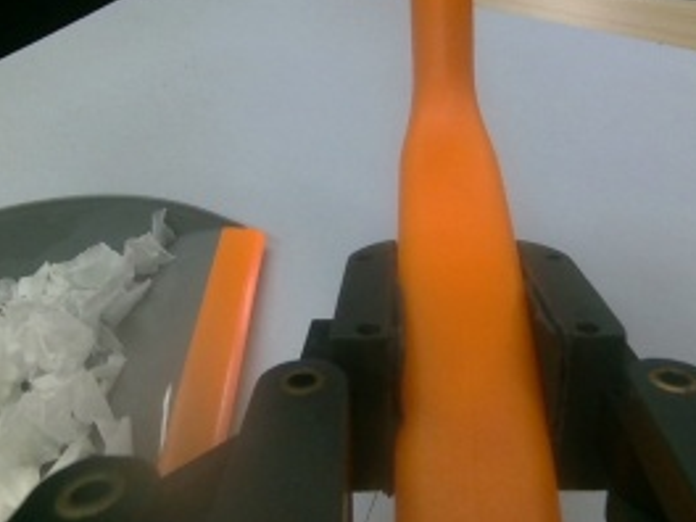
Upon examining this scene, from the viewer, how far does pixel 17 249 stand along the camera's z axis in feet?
0.79

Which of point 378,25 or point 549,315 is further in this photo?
point 378,25

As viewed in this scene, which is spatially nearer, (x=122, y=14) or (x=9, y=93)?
(x=9, y=93)

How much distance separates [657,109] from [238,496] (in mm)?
267

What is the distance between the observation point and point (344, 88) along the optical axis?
1.036ft

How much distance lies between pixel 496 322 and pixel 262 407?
3.9cm

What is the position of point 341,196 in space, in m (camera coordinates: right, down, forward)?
(-0.002, -0.028, 0.254)

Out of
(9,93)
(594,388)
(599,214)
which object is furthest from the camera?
(9,93)

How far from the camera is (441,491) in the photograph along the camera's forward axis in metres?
0.07

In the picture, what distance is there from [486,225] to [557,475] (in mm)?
48

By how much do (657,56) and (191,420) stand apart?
278 millimetres

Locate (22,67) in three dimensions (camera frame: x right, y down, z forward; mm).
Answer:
(-224, -134, 417)

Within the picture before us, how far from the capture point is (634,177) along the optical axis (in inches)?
8.90

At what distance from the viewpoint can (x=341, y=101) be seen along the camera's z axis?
0.31 meters

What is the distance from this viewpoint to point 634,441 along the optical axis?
0.07m

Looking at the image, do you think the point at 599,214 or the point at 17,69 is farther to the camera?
the point at 17,69

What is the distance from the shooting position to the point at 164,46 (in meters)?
0.40

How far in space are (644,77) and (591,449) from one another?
0.833 feet

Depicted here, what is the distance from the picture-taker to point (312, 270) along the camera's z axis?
0.23 m

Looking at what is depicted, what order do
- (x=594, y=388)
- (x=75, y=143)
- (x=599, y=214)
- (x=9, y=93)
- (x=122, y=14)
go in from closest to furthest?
(x=594, y=388), (x=599, y=214), (x=75, y=143), (x=9, y=93), (x=122, y=14)

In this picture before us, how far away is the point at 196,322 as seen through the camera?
0.21 m

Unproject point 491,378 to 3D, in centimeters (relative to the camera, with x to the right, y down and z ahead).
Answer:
(2.1, 1.7, 8.2)

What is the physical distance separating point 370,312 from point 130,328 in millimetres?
150
